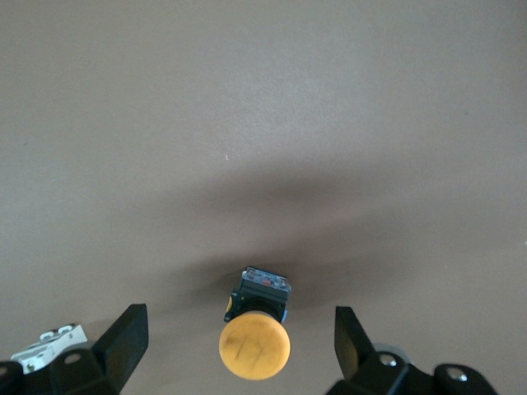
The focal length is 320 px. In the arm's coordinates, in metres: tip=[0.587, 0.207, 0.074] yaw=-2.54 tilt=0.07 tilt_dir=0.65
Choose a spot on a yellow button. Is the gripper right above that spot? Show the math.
Yellow button: pixel (255, 346)
Where the gripper would land: (254, 276)
Offset right in the image ≈ 0.005 m
Offset up in the image ≈ -0.019 m
Image right, in the arm's axes = (cos(yaw), sin(yaw)) = (cos(-2.54), sin(-2.54)) = (-0.824, -0.566)
Image up, in the arm's axes = (-sin(yaw), cos(yaw)) = (0.566, -0.824)
Move = offset right * image right + offset up * image up = 0.005 * (-0.824, -0.566) + (-0.019) * (0.566, -0.824) = (-0.015, 0.013) m
New position = tip + move = (0.587, 0.207) + (-0.015, 0.013) = (0.572, 0.220) m
Distance to move = sqrt((-0.015)^2 + 0.013^2) = 0.01985 m
Lined up (within 0.02 m)? 0.01985 < 0.02, so yes
